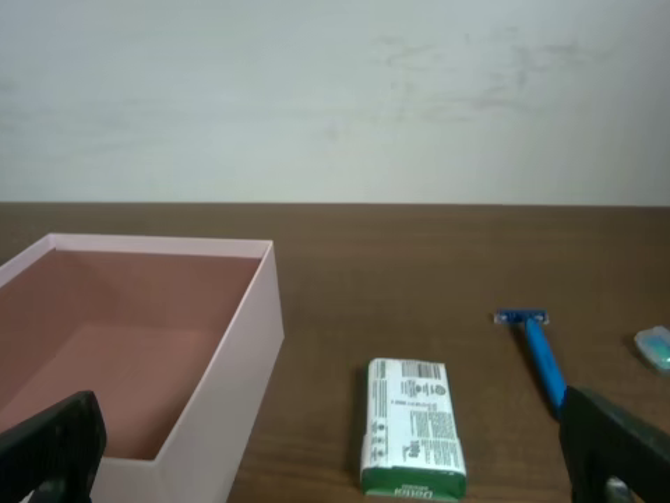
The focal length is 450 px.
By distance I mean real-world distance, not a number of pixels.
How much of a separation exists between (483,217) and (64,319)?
18.87 inches

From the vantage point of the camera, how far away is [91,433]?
8.9 cm

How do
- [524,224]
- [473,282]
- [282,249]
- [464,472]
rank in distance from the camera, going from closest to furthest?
[464,472] < [473,282] < [282,249] < [524,224]

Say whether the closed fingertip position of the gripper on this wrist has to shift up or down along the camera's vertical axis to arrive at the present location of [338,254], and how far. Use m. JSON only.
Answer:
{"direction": "up", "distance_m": 0.031}

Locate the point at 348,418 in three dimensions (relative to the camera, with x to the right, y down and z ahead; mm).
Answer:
(9, 113, 308)

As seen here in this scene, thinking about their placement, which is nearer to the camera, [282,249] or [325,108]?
[282,249]

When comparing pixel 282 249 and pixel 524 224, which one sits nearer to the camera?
pixel 282 249

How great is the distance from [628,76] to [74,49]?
0.674m

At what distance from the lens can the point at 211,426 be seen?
0.753ft

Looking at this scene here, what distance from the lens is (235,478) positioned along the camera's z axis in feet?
0.888

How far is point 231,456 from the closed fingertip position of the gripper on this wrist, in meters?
0.196

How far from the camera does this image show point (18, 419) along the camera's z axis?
1.032ft

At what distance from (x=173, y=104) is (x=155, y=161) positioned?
90 millimetres

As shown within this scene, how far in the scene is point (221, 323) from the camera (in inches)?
15.22

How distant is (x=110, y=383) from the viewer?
34.4 cm

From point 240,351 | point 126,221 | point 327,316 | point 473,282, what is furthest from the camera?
point 126,221

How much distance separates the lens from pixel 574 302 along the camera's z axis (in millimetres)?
417

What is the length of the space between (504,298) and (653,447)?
37.4 cm

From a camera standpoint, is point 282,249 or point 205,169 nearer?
point 282,249

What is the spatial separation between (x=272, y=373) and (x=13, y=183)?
585 mm

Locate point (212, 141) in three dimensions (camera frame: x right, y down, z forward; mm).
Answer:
(-166, -149, 610)

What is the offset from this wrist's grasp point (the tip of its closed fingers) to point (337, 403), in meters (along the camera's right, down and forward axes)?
(0.005, 0.073, 0.226)

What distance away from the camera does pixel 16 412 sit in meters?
0.319

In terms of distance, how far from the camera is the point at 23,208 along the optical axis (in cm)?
66.1

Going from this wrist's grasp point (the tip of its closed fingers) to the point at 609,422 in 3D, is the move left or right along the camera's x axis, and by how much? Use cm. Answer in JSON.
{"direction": "right", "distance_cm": 5.1}

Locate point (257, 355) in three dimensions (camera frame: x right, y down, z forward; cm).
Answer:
(-5.3, 7.1, 30.8)

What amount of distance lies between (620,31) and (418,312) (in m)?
0.390
